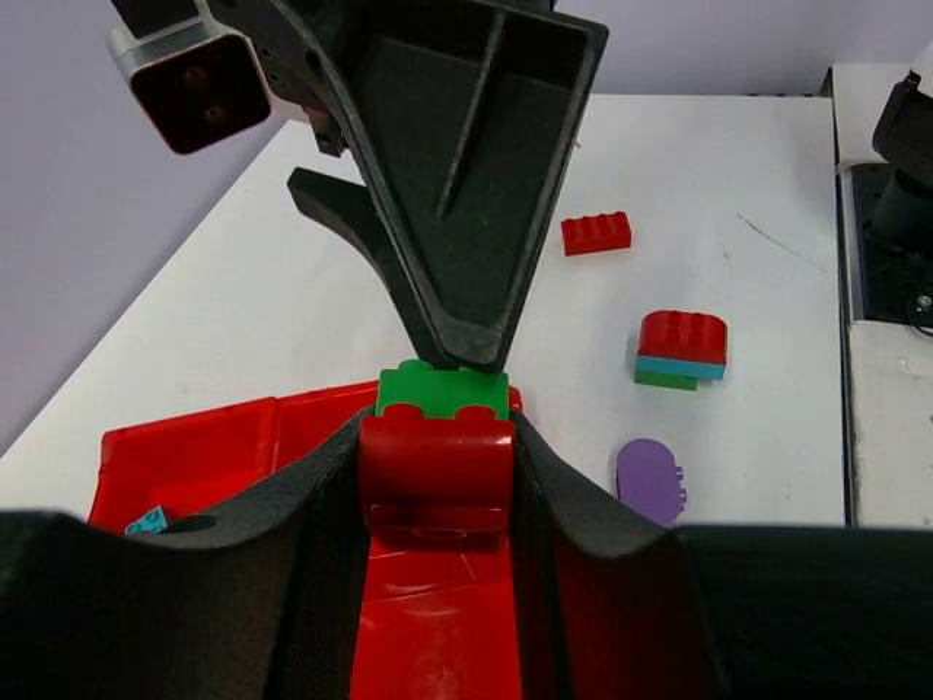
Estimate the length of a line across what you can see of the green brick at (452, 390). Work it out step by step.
Physical span ~ 3.1 cm
Endpoints: (379, 386), (507, 393)
Span in pixels = sqrt((507 - 379)**2 + (393 - 386)**2) = 128 px
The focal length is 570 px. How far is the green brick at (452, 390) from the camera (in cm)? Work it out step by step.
Depth = focal length * physical span / span in pixels = 570 * 3.1 / 128 = 13.8 cm
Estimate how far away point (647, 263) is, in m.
0.535
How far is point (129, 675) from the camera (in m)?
0.045
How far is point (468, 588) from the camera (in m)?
0.381
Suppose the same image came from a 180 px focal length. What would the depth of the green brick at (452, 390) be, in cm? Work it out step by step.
Depth = focal length * physical span / span in pixels = 180 * 3.1 / 128 = 4.4 cm
